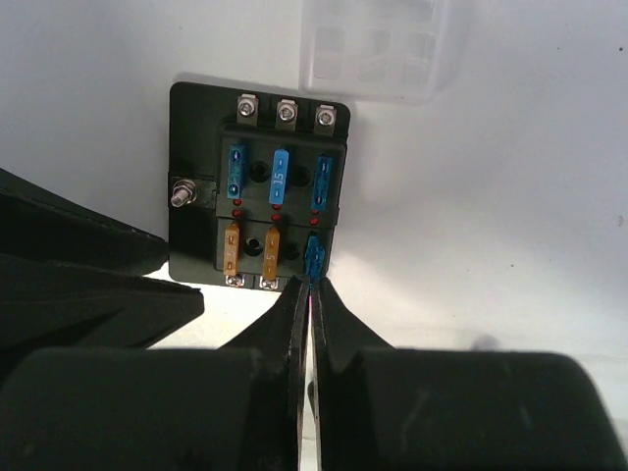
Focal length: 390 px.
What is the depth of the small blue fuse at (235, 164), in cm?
15.5
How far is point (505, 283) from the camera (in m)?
0.187
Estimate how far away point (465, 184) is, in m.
0.169
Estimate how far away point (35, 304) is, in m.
0.099
